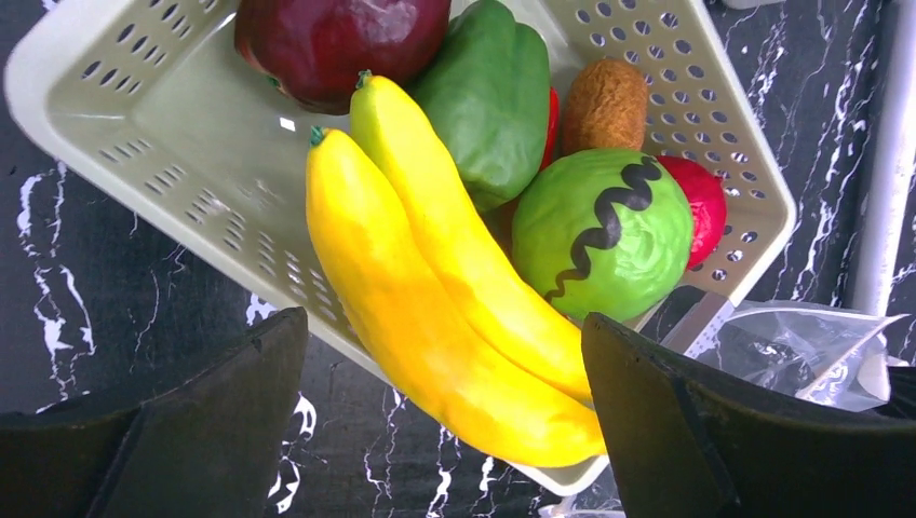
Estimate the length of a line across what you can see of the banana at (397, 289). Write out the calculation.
Actual size ~ 13.6 cm
Edge pixels: (307, 187), (553, 466)
Size in the image = sqrt((553 - 307)**2 + (466 - 187)**2) = 372 px
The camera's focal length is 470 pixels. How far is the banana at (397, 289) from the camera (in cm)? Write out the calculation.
Distance from the camera = focal length * actual size / size in the image = 470 * 13.6 / 372 = 17.2 cm
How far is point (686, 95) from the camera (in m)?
0.240
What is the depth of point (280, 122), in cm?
22.1
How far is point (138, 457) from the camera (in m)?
0.069
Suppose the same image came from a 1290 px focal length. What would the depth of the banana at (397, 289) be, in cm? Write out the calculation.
Distance from the camera = focal length * actual size / size in the image = 1290 * 13.6 / 372 = 47.2 cm
